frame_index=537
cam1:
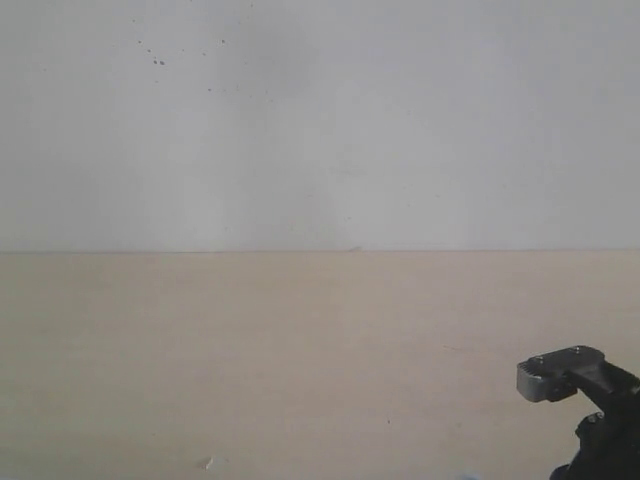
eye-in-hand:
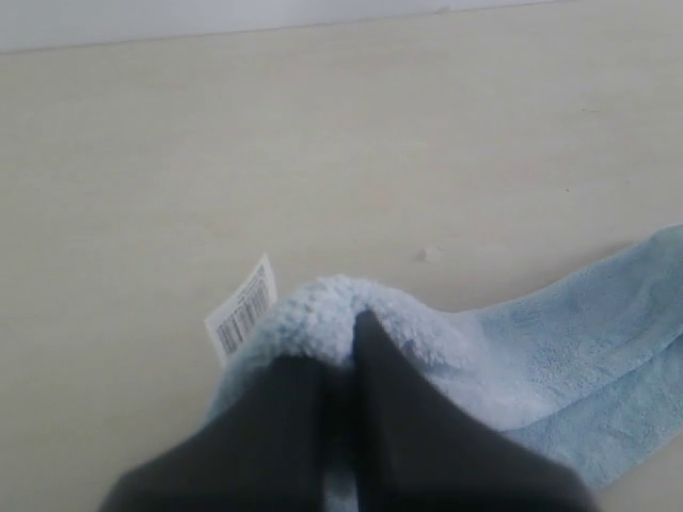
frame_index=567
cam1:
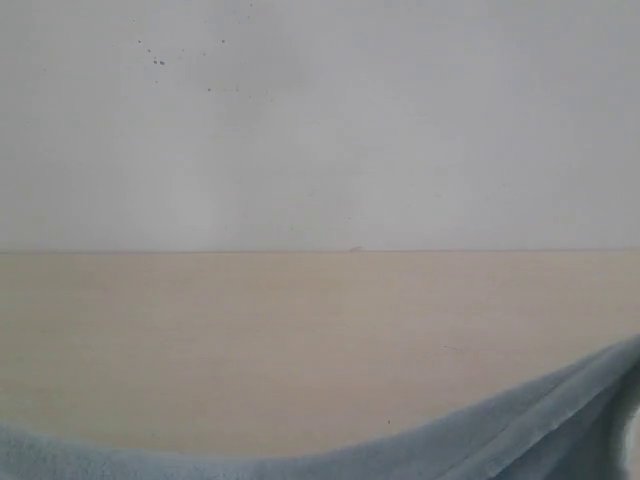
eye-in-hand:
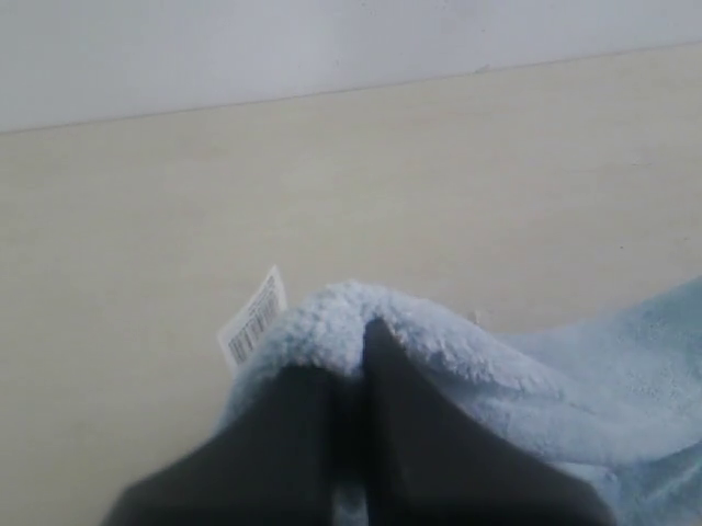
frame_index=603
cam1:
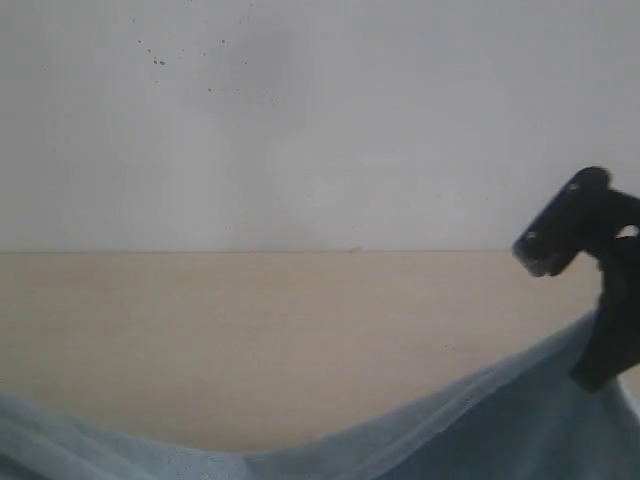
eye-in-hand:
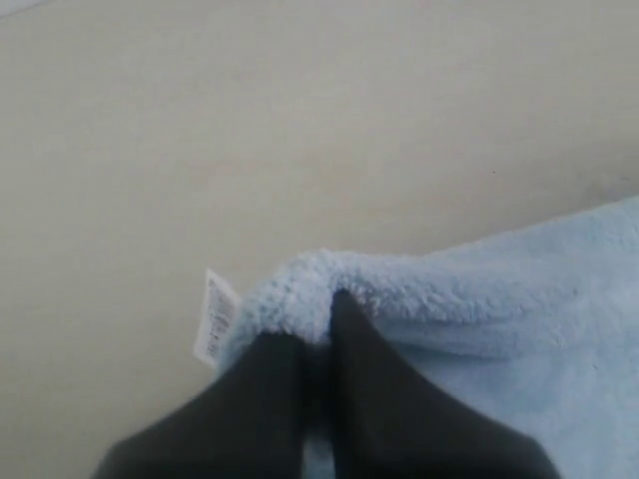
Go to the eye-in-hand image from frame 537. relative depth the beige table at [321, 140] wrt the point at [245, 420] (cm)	52.0
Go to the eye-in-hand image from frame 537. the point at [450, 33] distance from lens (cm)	71.7
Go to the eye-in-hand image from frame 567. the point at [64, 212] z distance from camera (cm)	60.8
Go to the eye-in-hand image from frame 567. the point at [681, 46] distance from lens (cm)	80.8
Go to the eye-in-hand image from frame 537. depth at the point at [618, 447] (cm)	38.2
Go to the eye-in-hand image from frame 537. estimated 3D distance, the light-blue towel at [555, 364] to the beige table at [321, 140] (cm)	33.3
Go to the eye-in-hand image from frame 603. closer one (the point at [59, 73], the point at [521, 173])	point at [521, 173]
